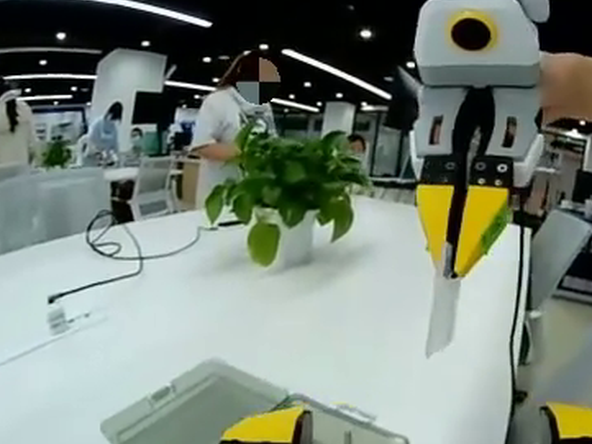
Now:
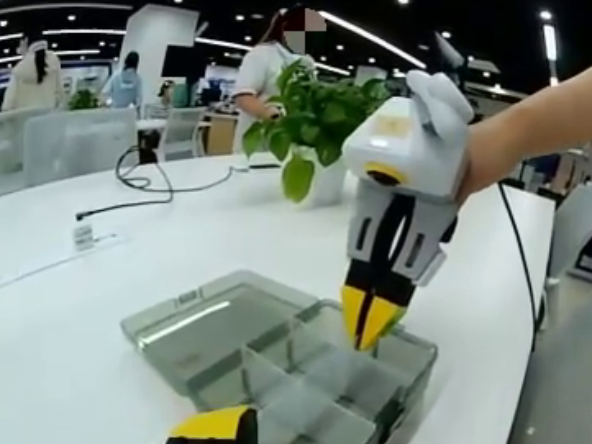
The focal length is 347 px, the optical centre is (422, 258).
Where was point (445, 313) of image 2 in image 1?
[420, 384]
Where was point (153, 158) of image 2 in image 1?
[128, 211]
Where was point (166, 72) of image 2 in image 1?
[136, 120]
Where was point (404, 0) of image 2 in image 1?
[367, 34]
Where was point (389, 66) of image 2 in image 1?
[357, 100]
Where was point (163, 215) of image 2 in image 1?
[134, 288]
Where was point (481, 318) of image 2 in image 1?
[457, 385]
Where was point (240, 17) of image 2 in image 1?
[207, 59]
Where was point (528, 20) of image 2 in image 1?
hidden
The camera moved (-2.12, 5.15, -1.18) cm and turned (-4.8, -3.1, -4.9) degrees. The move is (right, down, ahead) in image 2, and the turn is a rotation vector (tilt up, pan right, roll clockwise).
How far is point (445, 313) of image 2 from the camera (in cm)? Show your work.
In image 1: (420, 384)
Lens distortion: too large to triangulate
Depth ≈ 43.1 cm
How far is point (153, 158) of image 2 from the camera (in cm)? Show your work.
In image 1: (128, 211)
Lens distortion: too large to triangulate
Depth ≈ 203.0 cm
